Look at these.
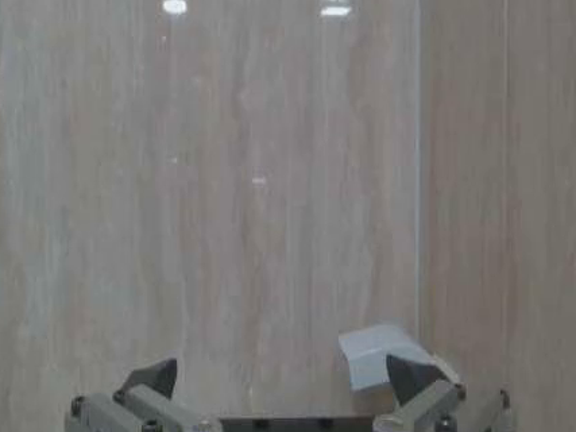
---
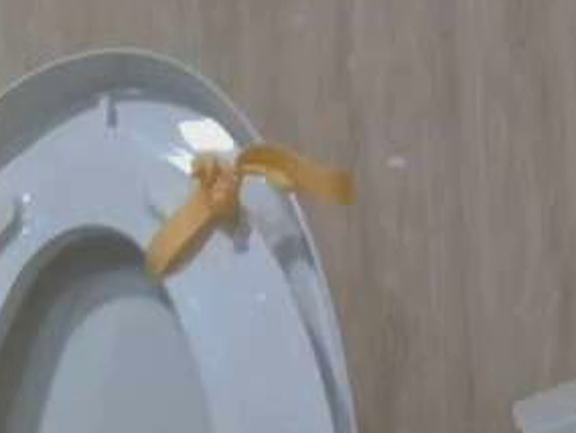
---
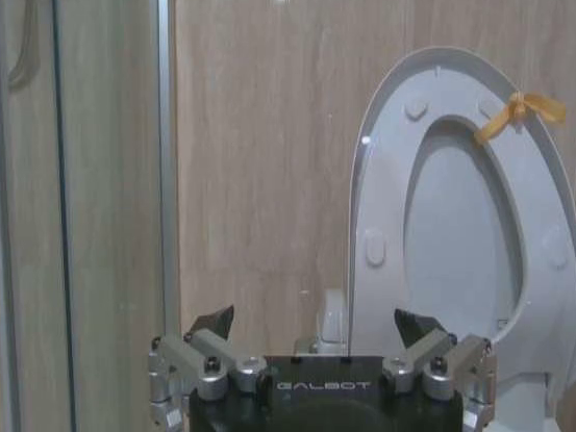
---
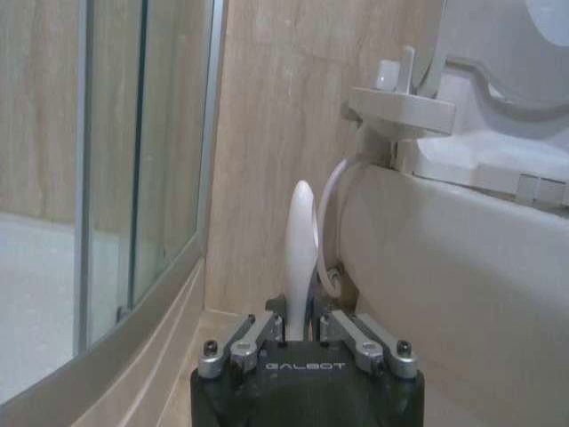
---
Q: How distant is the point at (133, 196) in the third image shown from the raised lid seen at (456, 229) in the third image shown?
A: Looks like 26.8 inches.
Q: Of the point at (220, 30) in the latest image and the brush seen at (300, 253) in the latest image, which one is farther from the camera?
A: The more distant is the point at (220, 30) in the latest image.
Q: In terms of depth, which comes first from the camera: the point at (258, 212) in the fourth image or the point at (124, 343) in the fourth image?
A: Should be the point at (124, 343) in the fourth image.
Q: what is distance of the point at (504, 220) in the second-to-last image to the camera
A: The camera is 22.1 inches from the point at (504, 220) in the second-to-last image.
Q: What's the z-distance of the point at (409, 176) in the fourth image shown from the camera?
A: That's 17.5 inches.
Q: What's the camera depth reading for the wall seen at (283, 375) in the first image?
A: The wall seen at (283, 375) in the first image sits about 27.9 inches away.
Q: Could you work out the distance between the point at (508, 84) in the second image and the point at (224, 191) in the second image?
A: approx 15.7 inches
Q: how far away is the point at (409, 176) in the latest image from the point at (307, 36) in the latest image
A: Estimated: 17.8 inches.
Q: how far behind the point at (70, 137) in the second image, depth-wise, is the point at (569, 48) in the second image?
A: The point at (569, 48) in the second image is 7.8 inches farther back.
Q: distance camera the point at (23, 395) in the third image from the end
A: About 18.9 inches.
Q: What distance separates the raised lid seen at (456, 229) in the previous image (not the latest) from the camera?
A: That's 22.6 inches.
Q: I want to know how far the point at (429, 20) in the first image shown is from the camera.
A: I'd say 27.8 inches.
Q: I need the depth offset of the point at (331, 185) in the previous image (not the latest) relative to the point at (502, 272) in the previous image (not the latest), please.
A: by 11.1 inches
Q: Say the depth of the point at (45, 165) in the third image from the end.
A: Estimated at 19.2 inches.
